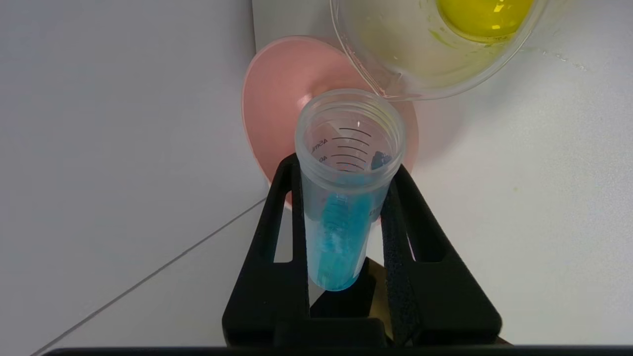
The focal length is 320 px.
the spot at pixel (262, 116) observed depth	27.9 cm
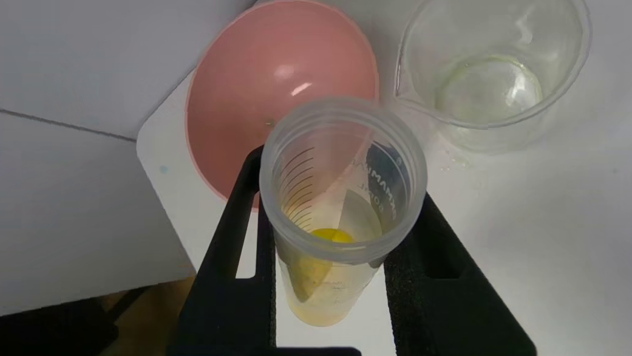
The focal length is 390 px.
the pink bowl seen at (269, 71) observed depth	32.6 cm
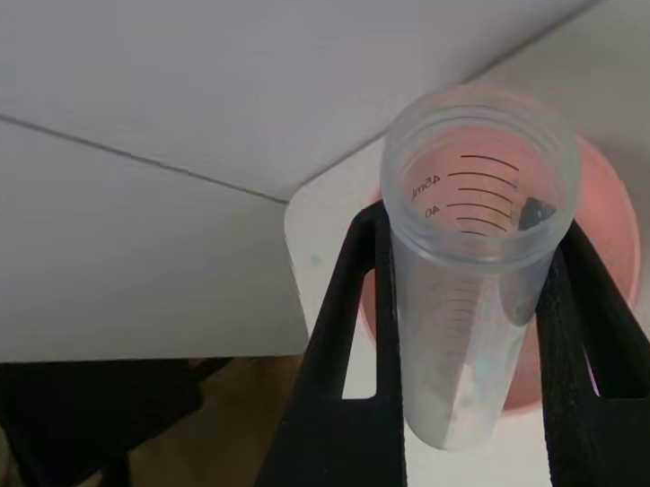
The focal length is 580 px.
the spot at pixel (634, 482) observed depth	6.2 cm
